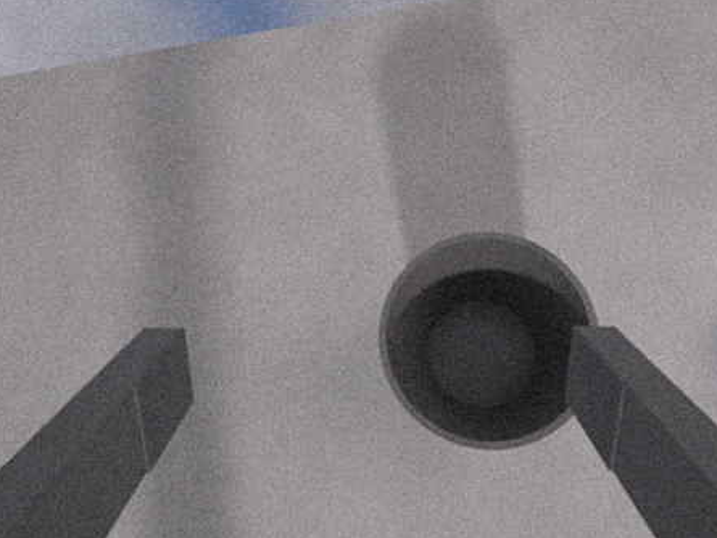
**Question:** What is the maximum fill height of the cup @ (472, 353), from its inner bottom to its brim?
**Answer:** approximately 0.105 m

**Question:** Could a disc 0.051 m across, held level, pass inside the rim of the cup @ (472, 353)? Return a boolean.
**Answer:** true

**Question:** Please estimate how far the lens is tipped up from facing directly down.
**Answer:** approximately 18 deg

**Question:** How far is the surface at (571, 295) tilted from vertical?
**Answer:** approximately 4 deg

